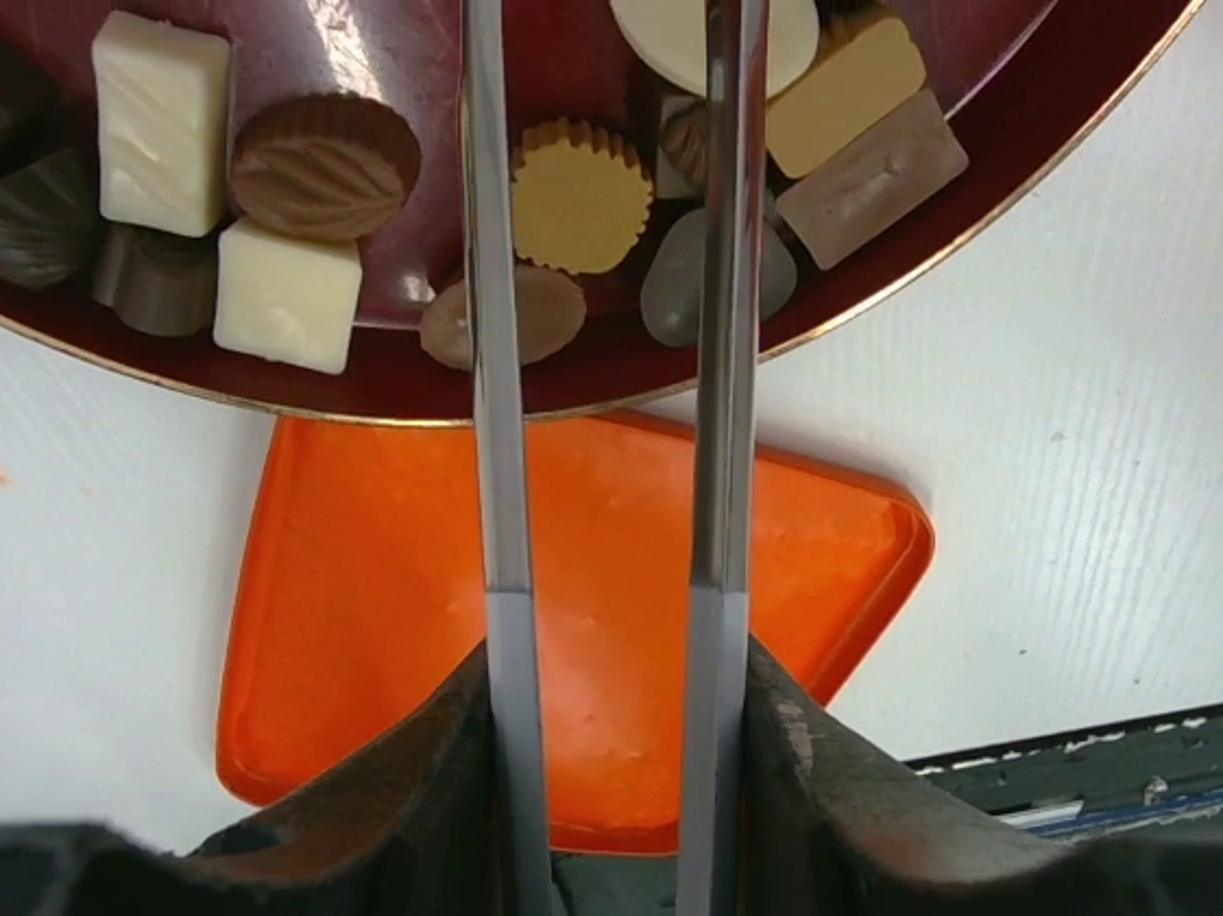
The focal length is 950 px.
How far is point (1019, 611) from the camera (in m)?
0.317
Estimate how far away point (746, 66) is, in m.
0.106
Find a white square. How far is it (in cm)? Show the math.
Pixel: (288, 288)
Opposite edges: (219, 280), (353, 311)
Apparent size = √((353 - 219)² + (311 - 280)²) = 138 px
Physical size ≈ 2.6 cm
Distance = focal length × physical size / apparent size = 950 × 2.6 / 138 = 17.9 cm
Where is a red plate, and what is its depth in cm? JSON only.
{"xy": [315, 44], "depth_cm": 17.7}
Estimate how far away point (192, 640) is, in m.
0.281
